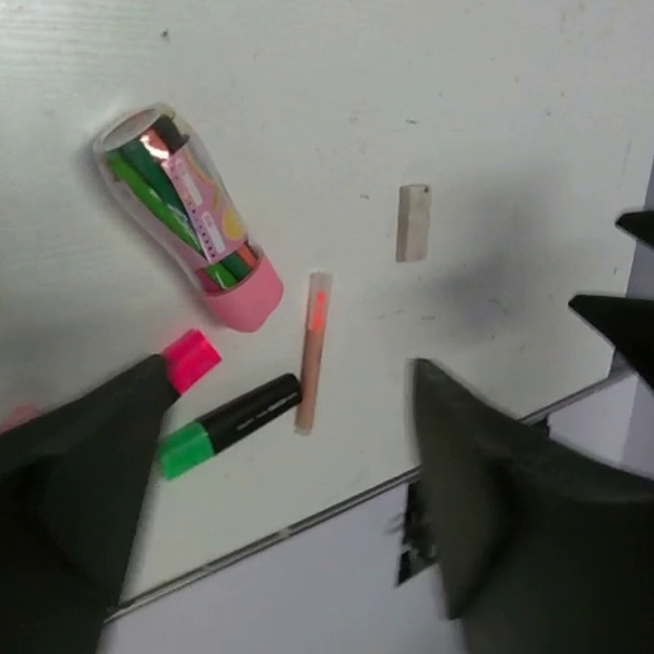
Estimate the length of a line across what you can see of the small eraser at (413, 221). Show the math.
True size ≈ 5.4 cm
Edge pixels: (411, 260), (416, 185)
Size in pixels = √((416 - 411)² + (260 - 185)²) = 75 px
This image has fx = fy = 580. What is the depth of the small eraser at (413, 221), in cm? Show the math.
Depth = focal length · true size / size in pixels = 580 · 5.4 / 75 = 41.8 cm
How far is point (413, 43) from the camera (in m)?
0.377
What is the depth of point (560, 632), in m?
0.066
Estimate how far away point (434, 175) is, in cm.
42.4
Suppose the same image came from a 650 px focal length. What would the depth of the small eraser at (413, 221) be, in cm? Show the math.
Depth = focal length · true size / size in pixels = 650 · 5.4 / 75 = 46.8 cm
